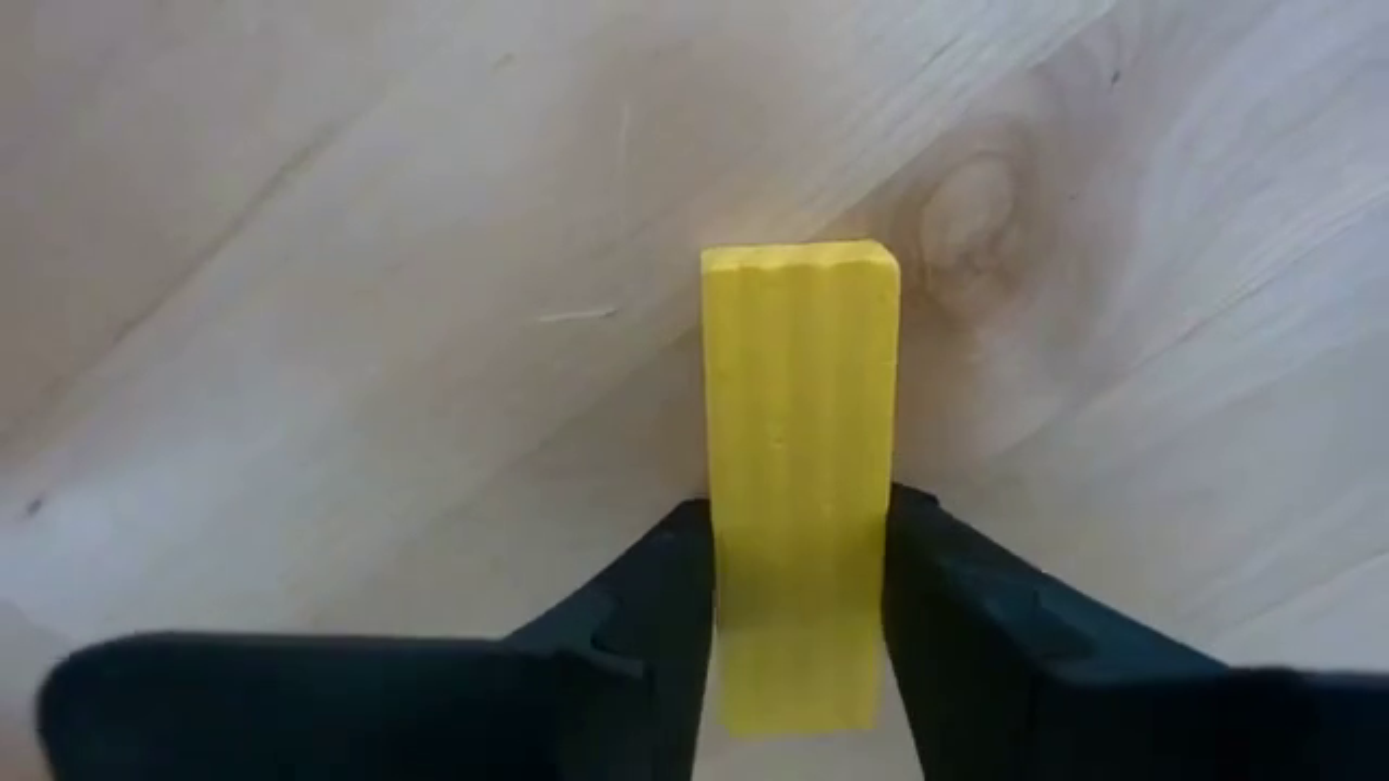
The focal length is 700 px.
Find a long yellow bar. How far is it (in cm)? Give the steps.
Location: (797, 296)
Opposite edges: (710, 488), (888, 488)
Size in pixels = 888 - 710 = 178 px
Actual size ≈ 2.3 cm
Depth = focal length * actual size / size in pixels = 700 * 2.3 / 178 = 9.0 cm
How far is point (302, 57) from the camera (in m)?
0.08
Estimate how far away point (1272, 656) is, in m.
0.12
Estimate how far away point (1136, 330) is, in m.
0.10
